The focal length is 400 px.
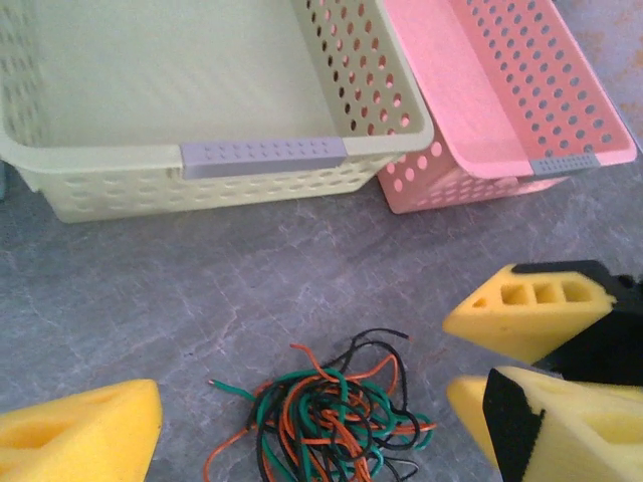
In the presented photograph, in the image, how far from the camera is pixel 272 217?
0.26m

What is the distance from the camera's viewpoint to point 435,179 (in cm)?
25.2

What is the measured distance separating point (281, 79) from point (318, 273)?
0.16 meters

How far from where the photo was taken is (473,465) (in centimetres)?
25.4

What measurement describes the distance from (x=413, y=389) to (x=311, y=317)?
8.3 cm

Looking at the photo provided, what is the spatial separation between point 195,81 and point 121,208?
117 millimetres

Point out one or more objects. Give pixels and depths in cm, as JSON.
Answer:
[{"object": "green basket", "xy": [221, 161], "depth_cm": 16.9}]

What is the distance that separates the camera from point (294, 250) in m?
0.26

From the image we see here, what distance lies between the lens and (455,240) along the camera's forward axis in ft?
1.05

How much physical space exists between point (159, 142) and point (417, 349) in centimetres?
21.8

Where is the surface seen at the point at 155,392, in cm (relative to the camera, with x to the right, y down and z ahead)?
(-3.7, 3.4, 8.9)

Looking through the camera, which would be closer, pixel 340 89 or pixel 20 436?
pixel 20 436

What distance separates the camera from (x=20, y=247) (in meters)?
0.20

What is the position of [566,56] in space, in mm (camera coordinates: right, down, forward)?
(229, -170, 358)

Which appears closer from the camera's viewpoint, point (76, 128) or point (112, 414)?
point (112, 414)

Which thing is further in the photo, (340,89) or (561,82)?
(561,82)

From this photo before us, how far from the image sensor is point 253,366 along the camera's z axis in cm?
22.5

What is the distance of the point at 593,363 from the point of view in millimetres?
184
